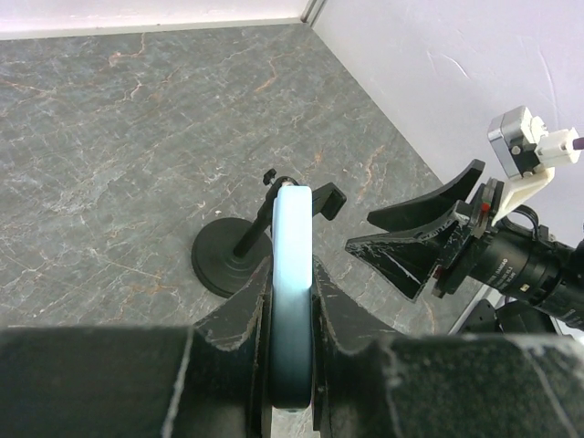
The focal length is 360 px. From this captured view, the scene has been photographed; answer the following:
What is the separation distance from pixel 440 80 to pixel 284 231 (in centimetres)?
76.5

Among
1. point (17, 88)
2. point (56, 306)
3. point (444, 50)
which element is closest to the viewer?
point (56, 306)

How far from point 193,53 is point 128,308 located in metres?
0.462

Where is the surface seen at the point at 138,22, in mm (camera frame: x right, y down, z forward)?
(-273, -340, 608)

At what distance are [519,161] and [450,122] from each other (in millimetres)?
584

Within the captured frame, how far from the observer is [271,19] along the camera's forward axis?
80.7 centimetres

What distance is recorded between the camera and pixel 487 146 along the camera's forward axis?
734mm

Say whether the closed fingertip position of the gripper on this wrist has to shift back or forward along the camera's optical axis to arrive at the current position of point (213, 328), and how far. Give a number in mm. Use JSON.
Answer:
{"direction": "back", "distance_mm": 70}

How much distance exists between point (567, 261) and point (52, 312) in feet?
1.509

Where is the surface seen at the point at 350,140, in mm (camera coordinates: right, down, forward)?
(106, -159, 712)

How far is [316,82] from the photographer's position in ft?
2.480

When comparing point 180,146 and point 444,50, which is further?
point 444,50

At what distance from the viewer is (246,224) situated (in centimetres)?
49.2

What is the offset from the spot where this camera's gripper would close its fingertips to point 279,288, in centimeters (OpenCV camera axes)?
(-0.4, 0.2, -4.3)

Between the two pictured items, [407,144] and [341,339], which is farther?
[407,144]

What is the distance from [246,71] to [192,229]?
0.359 metres

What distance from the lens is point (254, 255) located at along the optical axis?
46.7 centimetres

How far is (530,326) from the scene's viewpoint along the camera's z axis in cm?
46.9

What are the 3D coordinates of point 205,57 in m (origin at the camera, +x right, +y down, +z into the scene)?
(-0.165, -0.295, 0.642)

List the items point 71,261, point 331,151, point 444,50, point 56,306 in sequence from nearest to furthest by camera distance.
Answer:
point 56,306, point 71,261, point 331,151, point 444,50

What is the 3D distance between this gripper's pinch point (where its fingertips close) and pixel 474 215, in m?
0.161

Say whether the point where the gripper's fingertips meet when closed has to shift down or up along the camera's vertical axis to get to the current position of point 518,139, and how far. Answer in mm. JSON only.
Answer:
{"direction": "up", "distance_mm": 71}

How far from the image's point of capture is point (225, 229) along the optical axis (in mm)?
474

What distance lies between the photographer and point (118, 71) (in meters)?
0.538

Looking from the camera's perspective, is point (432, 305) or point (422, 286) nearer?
point (422, 286)

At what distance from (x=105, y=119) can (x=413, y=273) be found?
448mm

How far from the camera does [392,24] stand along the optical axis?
77.2 cm
